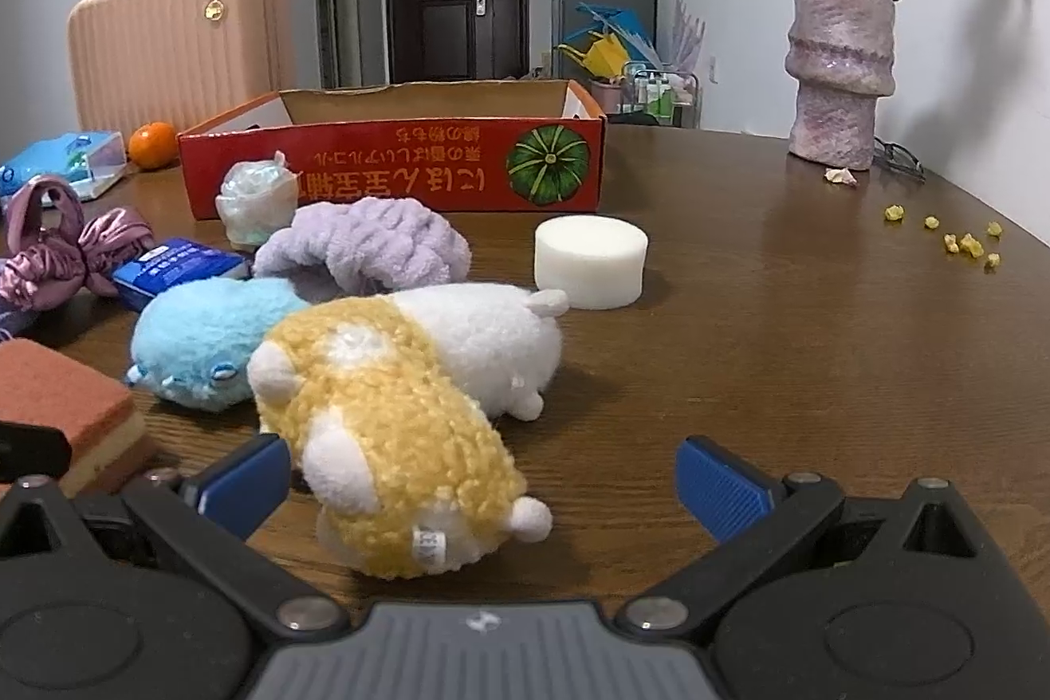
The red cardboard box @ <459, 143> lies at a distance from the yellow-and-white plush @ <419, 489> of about 31.1 centimeters.
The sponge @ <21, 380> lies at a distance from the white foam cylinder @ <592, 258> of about 26.8 centimeters.
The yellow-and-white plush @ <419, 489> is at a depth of 13.4 centimeters.
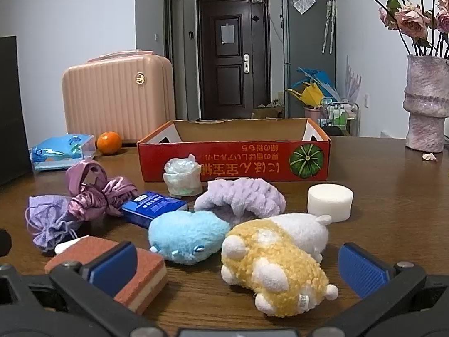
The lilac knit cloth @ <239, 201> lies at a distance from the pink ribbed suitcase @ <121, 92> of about 54.9 centimeters.
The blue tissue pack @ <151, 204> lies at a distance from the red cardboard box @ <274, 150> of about 21.8 centimeters.
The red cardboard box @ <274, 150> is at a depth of 49.9 centimeters.
